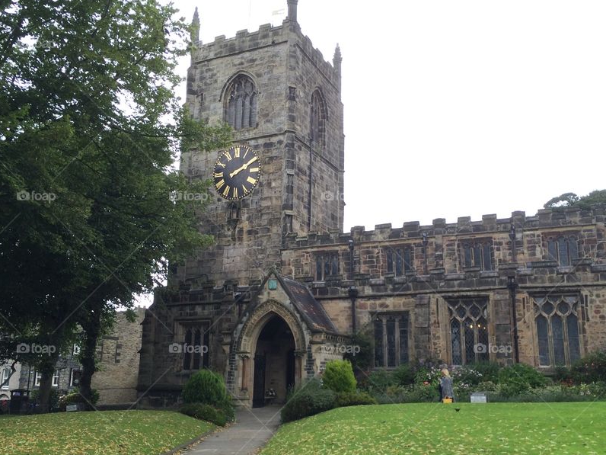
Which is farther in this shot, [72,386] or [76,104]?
[72,386]

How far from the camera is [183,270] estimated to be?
3787cm

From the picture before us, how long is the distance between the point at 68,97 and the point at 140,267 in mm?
8445

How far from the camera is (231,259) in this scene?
120ft

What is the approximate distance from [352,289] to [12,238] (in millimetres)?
15485

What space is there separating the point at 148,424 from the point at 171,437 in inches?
47.0

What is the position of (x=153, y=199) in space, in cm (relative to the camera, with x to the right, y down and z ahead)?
(-573, -107, 2394)

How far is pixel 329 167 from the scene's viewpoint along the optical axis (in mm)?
41516

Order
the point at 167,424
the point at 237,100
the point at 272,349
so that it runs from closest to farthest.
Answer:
the point at 167,424 < the point at 272,349 < the point at 237,100

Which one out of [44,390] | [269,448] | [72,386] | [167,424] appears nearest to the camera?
[269,448]

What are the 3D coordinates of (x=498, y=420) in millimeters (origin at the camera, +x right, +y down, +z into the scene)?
(5292, 5220, 16406)

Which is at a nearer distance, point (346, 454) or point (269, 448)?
point (346, 454)

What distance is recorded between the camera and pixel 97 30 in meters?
19.3

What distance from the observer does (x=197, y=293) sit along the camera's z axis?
3356cm

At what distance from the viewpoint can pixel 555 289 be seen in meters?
27.1

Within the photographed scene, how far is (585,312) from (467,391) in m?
7.10

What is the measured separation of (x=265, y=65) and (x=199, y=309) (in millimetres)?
16100

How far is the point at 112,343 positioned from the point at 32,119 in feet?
116

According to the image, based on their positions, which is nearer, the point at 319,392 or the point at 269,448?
the point at 269,448

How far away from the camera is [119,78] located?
2068 centimetres

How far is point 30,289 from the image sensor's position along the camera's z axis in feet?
81.0

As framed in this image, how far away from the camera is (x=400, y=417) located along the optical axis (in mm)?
17925

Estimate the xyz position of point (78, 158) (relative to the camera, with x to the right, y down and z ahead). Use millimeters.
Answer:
(-6812, -2101, 19092)
